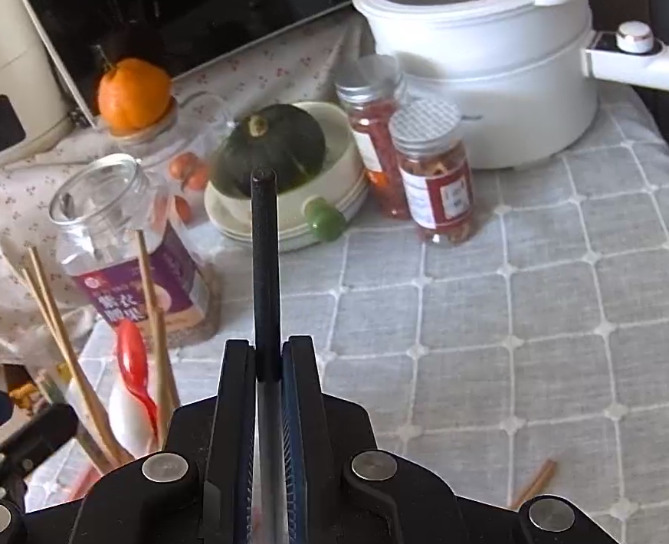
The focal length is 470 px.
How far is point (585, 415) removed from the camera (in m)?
0.354

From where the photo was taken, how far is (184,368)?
1.610ft

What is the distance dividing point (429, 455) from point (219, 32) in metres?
0.546

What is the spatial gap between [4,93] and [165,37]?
0.248 metres

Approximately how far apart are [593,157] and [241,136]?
353mm

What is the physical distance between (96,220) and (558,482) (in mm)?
383

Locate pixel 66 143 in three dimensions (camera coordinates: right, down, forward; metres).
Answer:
(-0.369, -0.172, 0.705)

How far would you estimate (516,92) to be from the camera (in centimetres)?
46.8

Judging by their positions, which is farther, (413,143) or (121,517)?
(413,143)

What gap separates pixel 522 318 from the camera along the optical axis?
1.404 ft

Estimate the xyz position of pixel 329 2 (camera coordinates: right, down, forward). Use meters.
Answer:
(0.000, -0.343, 0.669)

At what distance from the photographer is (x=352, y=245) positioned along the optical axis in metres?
0.541

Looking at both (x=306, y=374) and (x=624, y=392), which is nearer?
(x=306, y=374)

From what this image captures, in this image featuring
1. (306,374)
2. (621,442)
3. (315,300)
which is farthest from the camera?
(315,300)

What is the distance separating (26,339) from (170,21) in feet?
1.736

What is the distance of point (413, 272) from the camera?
497mm

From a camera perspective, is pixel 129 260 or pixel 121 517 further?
pixel 129 260

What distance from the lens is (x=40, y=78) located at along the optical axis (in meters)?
0.683

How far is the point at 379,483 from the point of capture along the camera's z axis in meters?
0.080

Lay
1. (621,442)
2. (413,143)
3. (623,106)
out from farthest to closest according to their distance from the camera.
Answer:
(623,106) > (413,143) > (621,442)

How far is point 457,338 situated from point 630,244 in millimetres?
170

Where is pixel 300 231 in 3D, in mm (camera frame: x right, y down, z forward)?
(-32, -38, 523)

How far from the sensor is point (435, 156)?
441 millimetres
